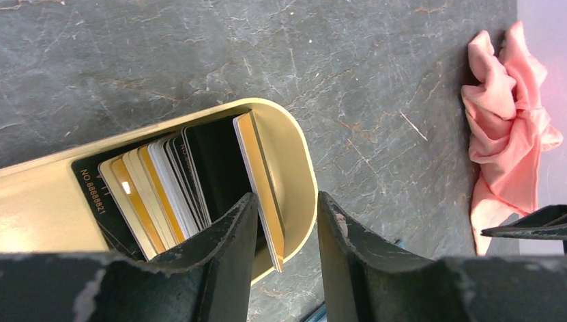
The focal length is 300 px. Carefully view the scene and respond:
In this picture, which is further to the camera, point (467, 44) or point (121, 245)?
point (467, 44)

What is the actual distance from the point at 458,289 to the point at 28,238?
7.13 inches

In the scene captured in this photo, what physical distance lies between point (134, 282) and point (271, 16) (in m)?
0.219

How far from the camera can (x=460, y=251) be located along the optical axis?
433 millimetres

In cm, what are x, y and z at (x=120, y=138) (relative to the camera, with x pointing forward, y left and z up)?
(12.4, 6.8, 0.9)

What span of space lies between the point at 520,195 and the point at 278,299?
368 mm

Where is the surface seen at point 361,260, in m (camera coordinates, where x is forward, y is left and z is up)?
(0.066, -0.018, -0.022)

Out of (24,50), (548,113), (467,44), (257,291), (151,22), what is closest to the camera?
(24,50)

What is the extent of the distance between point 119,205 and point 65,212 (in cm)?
3.2

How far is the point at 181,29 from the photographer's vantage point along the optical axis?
0.182 metres

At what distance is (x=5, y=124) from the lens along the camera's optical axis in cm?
13.8

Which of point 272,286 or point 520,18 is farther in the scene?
point 520,18

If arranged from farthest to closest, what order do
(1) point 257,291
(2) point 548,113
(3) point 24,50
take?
(2) point 548,113
(1) point 257,291
(3) point 24,50

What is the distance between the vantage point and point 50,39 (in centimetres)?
14.6

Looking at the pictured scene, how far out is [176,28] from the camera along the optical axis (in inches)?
7.07

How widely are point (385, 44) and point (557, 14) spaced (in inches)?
17.60

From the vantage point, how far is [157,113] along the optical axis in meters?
0.177

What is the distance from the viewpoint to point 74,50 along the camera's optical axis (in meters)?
0.152

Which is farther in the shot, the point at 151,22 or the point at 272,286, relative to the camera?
the point at 272,286

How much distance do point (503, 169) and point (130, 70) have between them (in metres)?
0.443

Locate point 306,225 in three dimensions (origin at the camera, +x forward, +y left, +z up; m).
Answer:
(0.194, -0.015, -0.043)

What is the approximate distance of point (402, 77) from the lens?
321mm

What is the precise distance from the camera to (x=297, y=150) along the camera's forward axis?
0.608 feet
